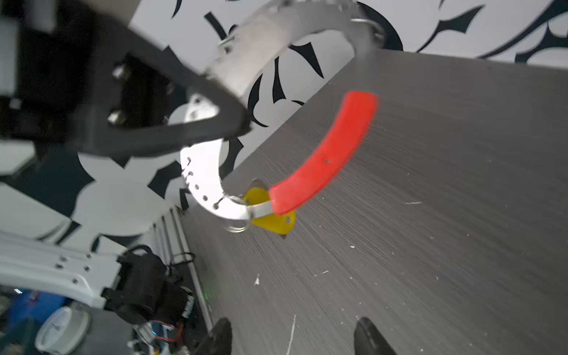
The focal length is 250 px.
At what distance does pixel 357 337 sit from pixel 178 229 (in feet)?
2.08

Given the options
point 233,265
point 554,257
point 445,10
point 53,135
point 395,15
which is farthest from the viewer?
point 395,15

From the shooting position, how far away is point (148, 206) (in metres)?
0.69

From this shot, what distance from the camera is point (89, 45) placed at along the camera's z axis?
0.421 feet

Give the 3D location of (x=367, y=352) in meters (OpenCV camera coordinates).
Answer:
(0.027, 0.053, 0.075)

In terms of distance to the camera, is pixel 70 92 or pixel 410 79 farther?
pixel 410 79

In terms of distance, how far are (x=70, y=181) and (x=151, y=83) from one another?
592 mm

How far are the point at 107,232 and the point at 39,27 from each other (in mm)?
687

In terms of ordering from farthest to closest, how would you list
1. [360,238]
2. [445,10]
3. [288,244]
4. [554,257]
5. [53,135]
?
[445,10] → [288,244] → [360,238] → [554,257] → [53,135]

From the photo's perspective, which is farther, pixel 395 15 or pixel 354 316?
pixel 395 15

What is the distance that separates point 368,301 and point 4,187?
2.412 ft

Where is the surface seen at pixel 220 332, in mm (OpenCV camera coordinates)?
(-22, 51, 84)

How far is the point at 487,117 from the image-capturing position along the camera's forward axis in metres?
0.41

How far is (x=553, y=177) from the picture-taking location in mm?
309

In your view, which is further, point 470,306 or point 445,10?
point 445,10

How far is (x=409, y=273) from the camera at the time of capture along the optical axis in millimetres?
321

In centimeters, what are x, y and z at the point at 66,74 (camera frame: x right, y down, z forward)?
(-10.7, -4.8, 12.9)

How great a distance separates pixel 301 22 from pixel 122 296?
418 mm

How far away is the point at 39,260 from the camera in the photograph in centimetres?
34.3

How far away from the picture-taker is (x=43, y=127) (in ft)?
0.41

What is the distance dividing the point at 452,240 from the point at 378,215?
4.23 inches

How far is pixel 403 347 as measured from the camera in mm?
277

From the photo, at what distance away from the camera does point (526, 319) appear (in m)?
0.24
